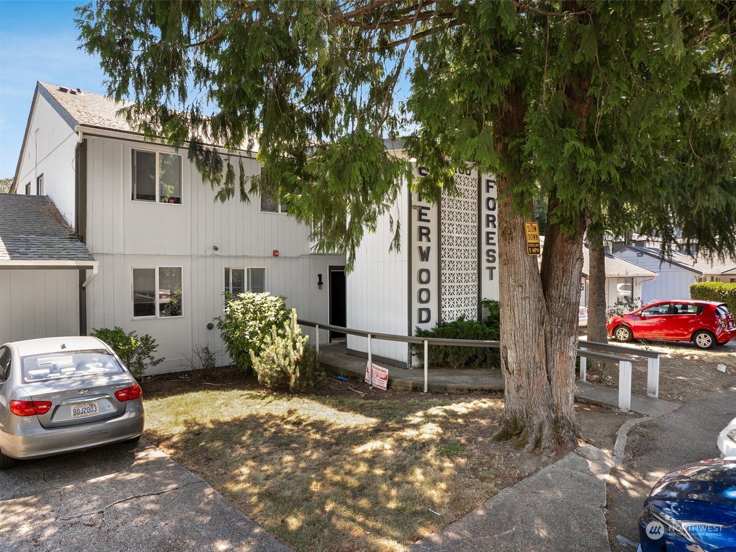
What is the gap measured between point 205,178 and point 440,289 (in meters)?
5.99

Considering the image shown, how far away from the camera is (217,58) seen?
568cm

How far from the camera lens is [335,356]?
37.6ft

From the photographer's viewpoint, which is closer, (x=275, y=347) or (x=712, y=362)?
(x=275, y=347)

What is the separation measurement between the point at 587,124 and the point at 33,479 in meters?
7.73

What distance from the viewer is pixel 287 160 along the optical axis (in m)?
6.44

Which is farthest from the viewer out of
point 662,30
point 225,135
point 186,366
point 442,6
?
point 186,366

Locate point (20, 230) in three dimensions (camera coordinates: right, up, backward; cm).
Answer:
(-736, 95, -938)

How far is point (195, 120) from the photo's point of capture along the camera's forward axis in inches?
259

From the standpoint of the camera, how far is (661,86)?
4672mm

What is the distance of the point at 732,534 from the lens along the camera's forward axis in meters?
2.78

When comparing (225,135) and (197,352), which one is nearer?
(225,135)

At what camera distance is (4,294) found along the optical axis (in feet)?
29.7

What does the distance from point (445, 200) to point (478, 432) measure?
243 inches

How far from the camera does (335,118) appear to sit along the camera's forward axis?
267 inches

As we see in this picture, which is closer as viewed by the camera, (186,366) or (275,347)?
(275,347)

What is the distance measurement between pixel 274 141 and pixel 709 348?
14996 mm

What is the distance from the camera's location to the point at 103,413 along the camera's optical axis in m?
5.36

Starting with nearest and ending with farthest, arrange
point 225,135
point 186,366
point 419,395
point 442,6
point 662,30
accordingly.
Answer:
point 662,30, point 442,6, point 225,135, point 419,395, point 186,366

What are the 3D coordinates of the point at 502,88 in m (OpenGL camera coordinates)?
(1.63, 2.27, -5.37)

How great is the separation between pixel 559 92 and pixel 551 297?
245 cm

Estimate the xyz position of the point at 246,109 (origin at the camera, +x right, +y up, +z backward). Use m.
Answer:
(-1.75, 2.40, -6.42)

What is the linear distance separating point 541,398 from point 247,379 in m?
6.92
